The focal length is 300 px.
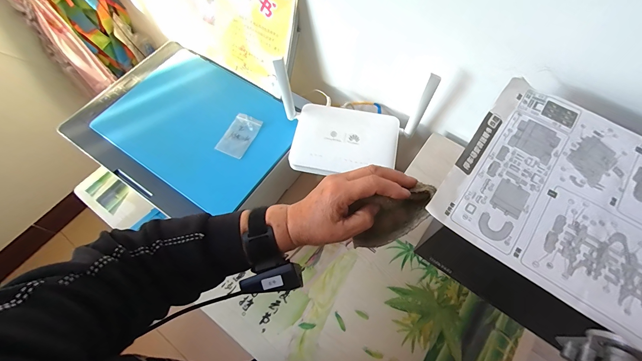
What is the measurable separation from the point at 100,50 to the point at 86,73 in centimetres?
10.0

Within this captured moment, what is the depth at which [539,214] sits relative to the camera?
286mm

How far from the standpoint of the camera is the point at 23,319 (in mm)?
211

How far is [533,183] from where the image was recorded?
300 millimetres

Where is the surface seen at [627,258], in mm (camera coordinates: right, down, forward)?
(273, 70, 266)

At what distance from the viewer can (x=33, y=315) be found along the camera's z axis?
0.218m

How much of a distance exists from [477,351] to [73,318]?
0.627m

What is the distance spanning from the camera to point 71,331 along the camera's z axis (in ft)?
0.748

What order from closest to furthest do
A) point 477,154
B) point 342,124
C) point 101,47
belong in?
1. point 477,154
2. point 342,124
3. point 101,47

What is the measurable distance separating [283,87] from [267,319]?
17.58 inches

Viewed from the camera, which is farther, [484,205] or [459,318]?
[459,318]

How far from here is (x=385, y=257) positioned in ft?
2.088

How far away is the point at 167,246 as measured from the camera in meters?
0.322

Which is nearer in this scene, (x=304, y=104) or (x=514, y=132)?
(x=514, y=132)

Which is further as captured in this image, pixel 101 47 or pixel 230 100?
pixel 101 47

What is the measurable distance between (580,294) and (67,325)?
0.417 metres

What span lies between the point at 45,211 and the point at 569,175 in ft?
5.944

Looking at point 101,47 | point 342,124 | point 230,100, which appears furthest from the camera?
point 101,47

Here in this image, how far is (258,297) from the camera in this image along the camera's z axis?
2.004ft

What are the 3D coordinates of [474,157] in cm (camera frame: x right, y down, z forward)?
(15.9, -2.4, 31.0)

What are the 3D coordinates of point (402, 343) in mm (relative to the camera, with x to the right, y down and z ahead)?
(156, 311, 569)

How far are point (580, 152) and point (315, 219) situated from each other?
285 mm

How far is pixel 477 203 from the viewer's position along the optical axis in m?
0.291
